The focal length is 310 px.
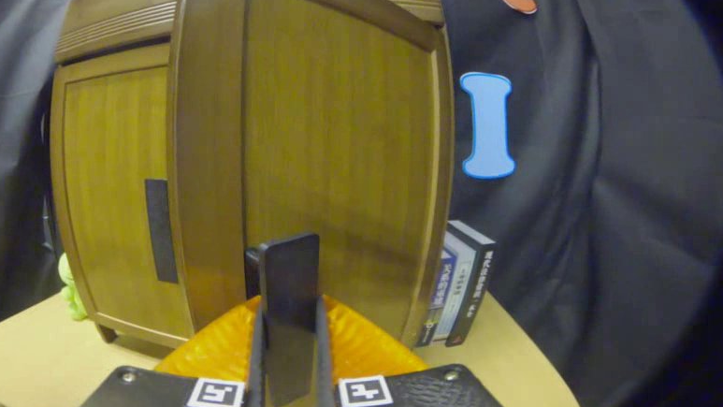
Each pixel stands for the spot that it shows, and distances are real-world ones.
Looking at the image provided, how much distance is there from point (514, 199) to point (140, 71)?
925 mm

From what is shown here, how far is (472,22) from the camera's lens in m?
0.673

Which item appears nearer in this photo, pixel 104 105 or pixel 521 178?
pixel 104 105

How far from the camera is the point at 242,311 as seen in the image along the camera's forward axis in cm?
12.4

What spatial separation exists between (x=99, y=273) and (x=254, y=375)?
46.3 centimetres

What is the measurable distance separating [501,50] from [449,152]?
0.651 m

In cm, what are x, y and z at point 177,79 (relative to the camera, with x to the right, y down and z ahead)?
(-8.4, -6.6, 10.9)

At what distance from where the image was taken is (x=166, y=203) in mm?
282

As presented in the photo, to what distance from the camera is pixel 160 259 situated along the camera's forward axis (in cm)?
29.7

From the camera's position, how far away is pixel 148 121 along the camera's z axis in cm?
28.4

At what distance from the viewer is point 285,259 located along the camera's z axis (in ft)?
0.426

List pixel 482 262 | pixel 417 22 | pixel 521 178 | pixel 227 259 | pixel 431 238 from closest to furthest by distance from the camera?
pixel 227 259
pixel 417 22
pixel 431 238
pixel 482 262
pixel 521 178

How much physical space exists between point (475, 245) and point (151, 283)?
553 millimetres

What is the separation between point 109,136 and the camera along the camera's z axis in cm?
27.8

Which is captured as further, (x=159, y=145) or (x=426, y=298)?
(x=426, y=298)

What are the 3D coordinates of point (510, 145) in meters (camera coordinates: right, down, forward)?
(0.436, -0.171, 0.771)

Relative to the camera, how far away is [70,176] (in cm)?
28.1

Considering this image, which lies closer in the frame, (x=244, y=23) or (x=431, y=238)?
(x=244, y=23)

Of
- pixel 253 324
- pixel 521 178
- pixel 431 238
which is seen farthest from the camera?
pixel 521 178

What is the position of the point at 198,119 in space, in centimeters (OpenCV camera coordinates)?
(-7.8, -4.7, 12.5)

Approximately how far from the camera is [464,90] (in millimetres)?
725

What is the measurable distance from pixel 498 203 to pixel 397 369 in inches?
32.12

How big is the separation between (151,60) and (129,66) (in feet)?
0.119
